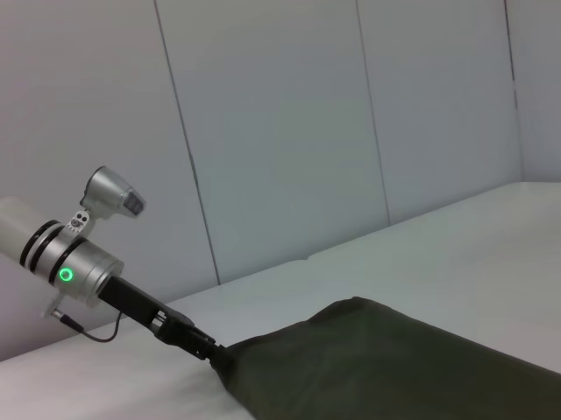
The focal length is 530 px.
Input: Can you estimate how far the shirt @ (376,368) is from the spot at (66,276)?
Output: The distance separating the spot at (66,276) and the shirt @ (376,368) is roughly 311 mm.
Input: Which one is more in the foreground, the spot at (58,16) or the shirt @ (376,368)?
Output: Comparing the spot at (58,16) and the shirt @ (376,368), the smaller distance from the camera belongs to the shirt @ (376,368).
Input: Say the depth of the spot at (337,105).
Output: Along the camera's viewing axis, the spot at (337,105) is 1008 mm out.
Input: Need the camera-distance difference: the spot at (64,215) minus the spot at (66,276).
Output: In this image, the spot at (64,215) is behind the spot at (66,276) by roughly 303 mm.
Input: From where this photo was taken, how far away is the spot at (212,262)?
Output: The range from the camera to the spot at (212,262) is 923 mm.
